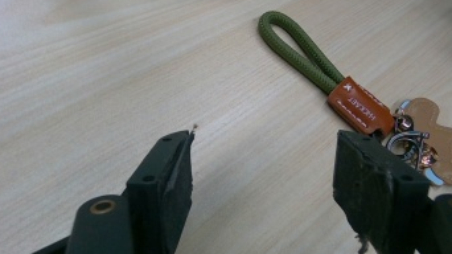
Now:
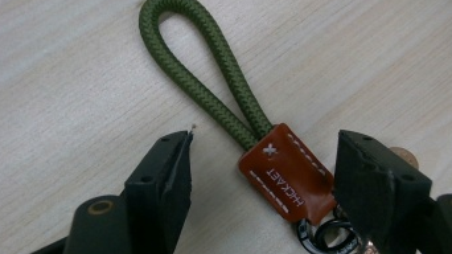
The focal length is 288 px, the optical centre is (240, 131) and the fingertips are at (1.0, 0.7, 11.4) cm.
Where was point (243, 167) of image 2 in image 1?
[332, 98]
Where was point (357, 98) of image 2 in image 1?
[387, 74]
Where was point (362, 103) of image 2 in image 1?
[391, 77]
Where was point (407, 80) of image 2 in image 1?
[413, 67]
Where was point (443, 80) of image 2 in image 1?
[435, 69]
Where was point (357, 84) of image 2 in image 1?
[384, 67]
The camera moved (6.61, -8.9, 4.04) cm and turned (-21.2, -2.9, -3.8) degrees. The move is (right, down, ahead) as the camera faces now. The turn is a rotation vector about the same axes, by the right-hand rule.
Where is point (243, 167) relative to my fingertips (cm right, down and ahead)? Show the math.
Match in image 1: (332, 98)
Lens distortion: small
Without the rotation = (332, 98) rotated by (21.2, 2.9, 3.8) degrees = (367, -14)
Shift in y = -14 - 167 = -181 px
Pixels from centre = -14 - 131 = -145 px
Depth = (focal length * move down - pixels from centre * move ahead) / shift = (288 * (-8.9) - (-145) * 4.04) / (-181) = (-2563.2 - (-585.8)) / (-181) = -1977.4 / (-181) = 10.9 cm
Right of the camera = (x - centre x) * depth / focal length = (243 - 240) * 10.9 / 288 = 0.1 cm
Down from the camera = (y - centre y) * depth / focal length = (167 - 131) * 10.9 / 288 = 1.4 cm
Offset = (right, down, depth) - fingertips = (0.1, 1.4, 10.9) - (1.0, 0.7, 11.4) = (-0.9, 0.7, -0.5) cm
Between the fingers? yes
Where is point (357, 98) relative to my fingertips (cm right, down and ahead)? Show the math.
Match in image 1: (387, 74)
Lens distortion: small
Without the rotation = (387, 74) rotated by (21.2, 2.9, 3.8) degrees = (439, -42)
Shift in y = -42 - 98 = -140 px
Pixels from centre = -42 - 131 = -173 px
Depth = (focal length * move down - pixels from centre * move ahead) / shift = (288 * (-8.9) - (-173) * 4.04) / (-140) = (-2563.2 - (-698.92)) / (-140) = -1864.28 / (-140) = 13.3 cm
Right of the camera = (x - centre x) * depth / focal length = (357 - 240) * 13.3 / 288 = 5.4 cm
Down from the camera = (y - centre y) * depth / focal length = (98 - 131) * 13.3 / 288 = -1.5 cm
Offset = (right, down, depth) - fingertips = (5.4, -1.5, 13.3) - (1.0, 0.7, 11.4) = (4.4, -2.2, 1.9) cm
Between the fingers? no
